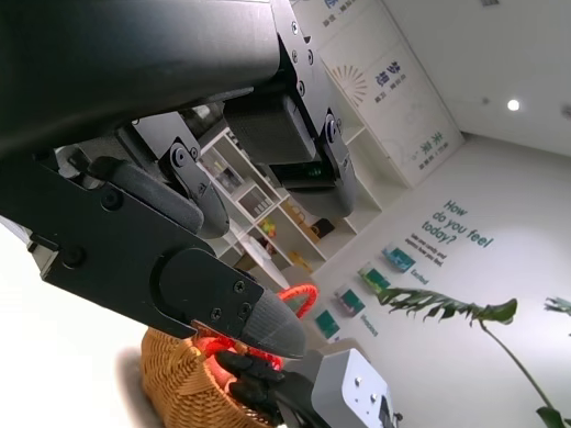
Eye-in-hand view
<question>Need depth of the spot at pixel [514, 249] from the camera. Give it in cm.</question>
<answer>300.7cm</answer>
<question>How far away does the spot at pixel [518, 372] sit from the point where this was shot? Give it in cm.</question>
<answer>245.4cm</answer>
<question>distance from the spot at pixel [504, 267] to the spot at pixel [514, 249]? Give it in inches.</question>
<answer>6.0in</answer>
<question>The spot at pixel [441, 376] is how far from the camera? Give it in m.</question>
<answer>2.714m</answer>
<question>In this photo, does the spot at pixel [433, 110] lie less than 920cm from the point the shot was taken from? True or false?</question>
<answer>True</answer>
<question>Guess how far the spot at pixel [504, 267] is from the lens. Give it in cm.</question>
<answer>296.3cm</answer>
